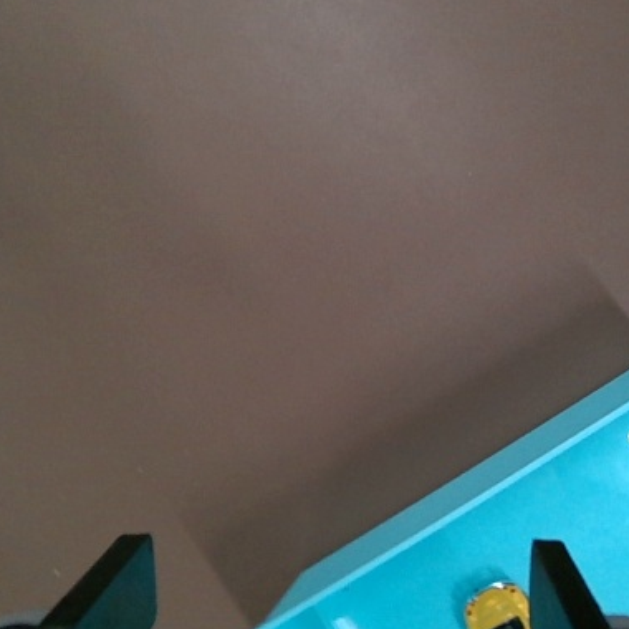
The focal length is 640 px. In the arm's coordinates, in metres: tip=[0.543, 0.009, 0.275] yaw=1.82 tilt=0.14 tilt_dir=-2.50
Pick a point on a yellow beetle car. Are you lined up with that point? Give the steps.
Yellow beetle car: at (497, 614)
Spot straight below the gripper: (391, 410)
Gap right in the picture ≈ 0.067 m
Gap up in the picture ≈ -0.126 m
Picture right, in the arm's axes = (cos(yaw), sin(yaw)) = (cos(1.82), sin(1.82)) = (-0.247, 0.969)
Picture up, in the arm's axes = (-sin(yaw), cos(yaw)) = (-0.969, -0.247)
Move = gap right · picture right + gap up · picture up = 0.067 · (-0.247, 0.969) + (-0.126) · (-0.969, -0.247) = (0.106, 0.096) m
New position = tip + move = (0.543, 0.009) + (0.106, 0.096) = (0.649, 0.105) m
Distance to move = √(0.106² + 0.096²) = 0.143 m
Lined up (within 0.02 m)? 0.143 ≥ 0.02, so no
